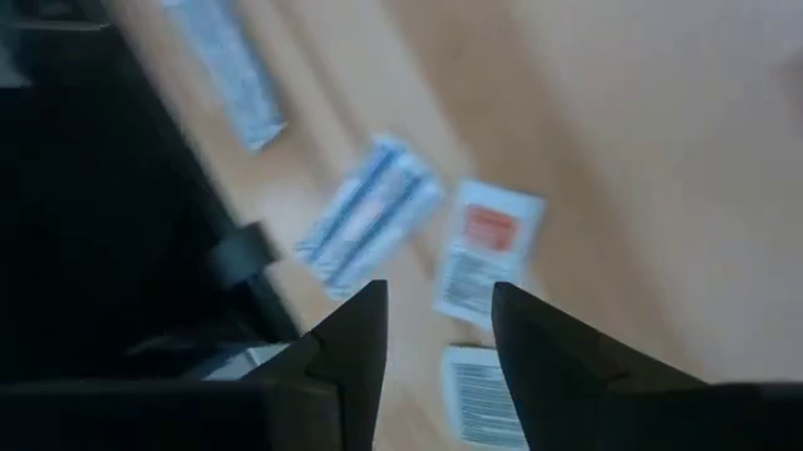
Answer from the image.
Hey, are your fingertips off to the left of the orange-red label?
Yep.
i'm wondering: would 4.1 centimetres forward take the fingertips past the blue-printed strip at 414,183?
Nope.
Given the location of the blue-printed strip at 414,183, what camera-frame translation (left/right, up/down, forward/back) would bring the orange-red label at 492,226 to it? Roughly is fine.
Left 3 centimetres; up 2 centimetres; forward 1 centimetre.
